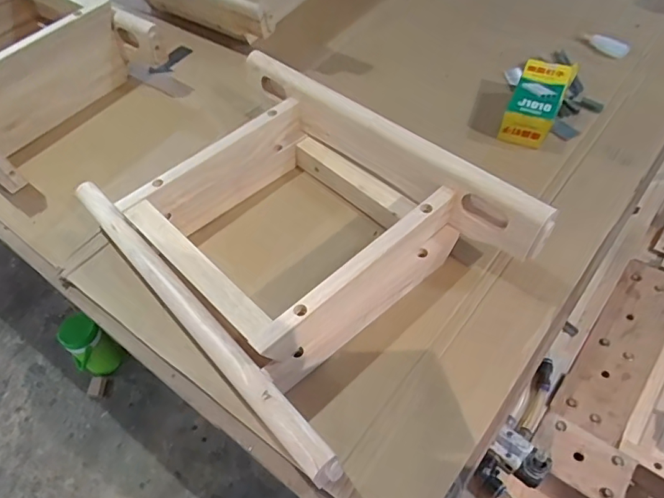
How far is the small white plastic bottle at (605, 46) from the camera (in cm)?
79.5
